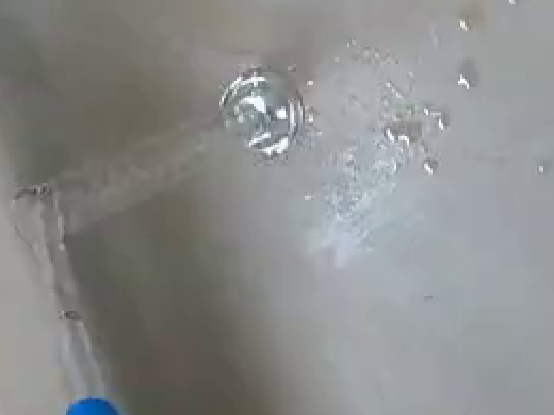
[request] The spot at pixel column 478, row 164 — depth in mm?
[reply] 522
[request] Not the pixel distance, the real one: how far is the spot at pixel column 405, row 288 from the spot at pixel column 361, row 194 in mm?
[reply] 70
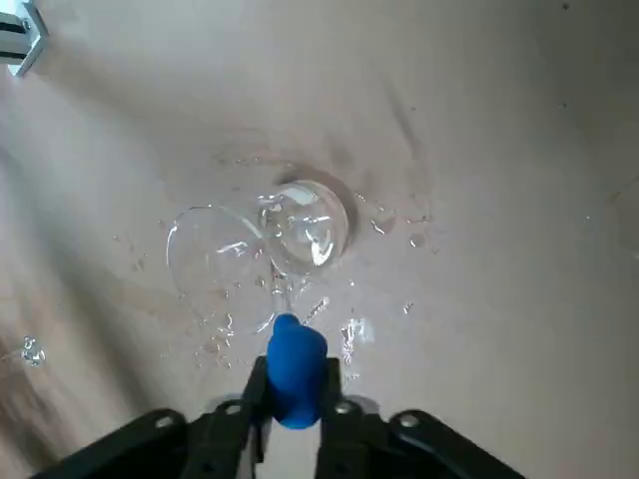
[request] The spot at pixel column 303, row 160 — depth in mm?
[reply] 333
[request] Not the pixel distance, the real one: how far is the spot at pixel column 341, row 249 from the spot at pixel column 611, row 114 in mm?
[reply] 209
